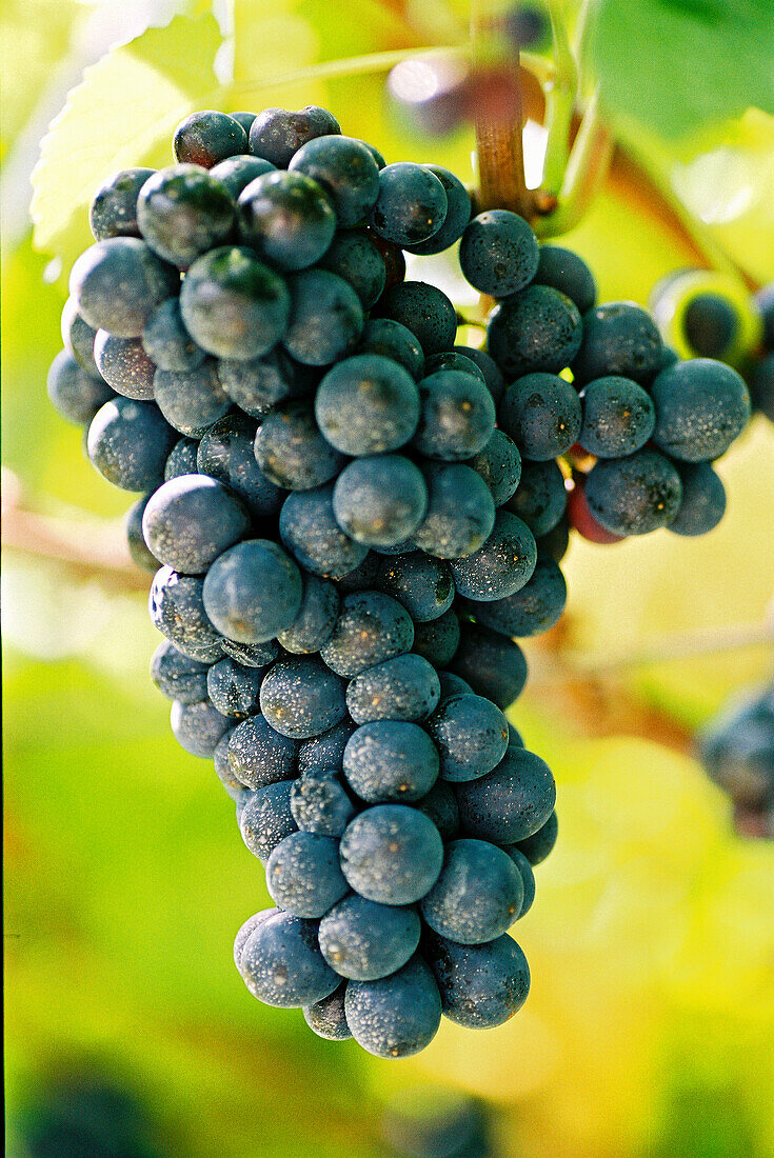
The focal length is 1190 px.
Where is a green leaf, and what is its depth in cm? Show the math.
Location: (119, 124)
Endpoints: (34, 238), (210, 15)
Apparent span = √((210 - 34)² + (238 - 15)²) = 284 px
Real span ≈ 5.1 cm
Distance = focal length × real span / apparent span = 1190 × 5.1 / 284 = 21.4 cm
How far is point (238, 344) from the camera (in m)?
0.16
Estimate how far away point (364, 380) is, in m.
0.16
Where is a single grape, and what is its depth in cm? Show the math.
Location: (234, 303)
Endpoints: (199, 257), (269, 350)
Apparent span = √((269 - 199)² + (350 - 257)²) = 116 px
Real span ≈ 1.5 cm
Distance = focal length × real span / apparent span = 1190 × 1.5 / 116 = 15.4 cm
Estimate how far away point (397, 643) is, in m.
0.17
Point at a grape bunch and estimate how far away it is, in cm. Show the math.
Location: (369, 531)
Endpoints: (313, 106), (424, 1044)
Apparent span = √((424 - 313)² + (1044 - 106)²) = 945 px
Real span ≈ 13.8 cm
Distance = focal length × real span / apparent span = 1190 × 13.8 / 945 = 17.4 cm
